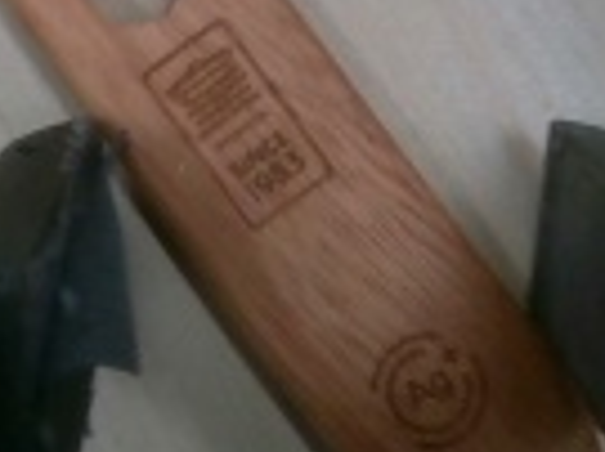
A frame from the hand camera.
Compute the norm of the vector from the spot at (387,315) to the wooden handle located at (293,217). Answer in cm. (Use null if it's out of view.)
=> Roughly 1.4 cm
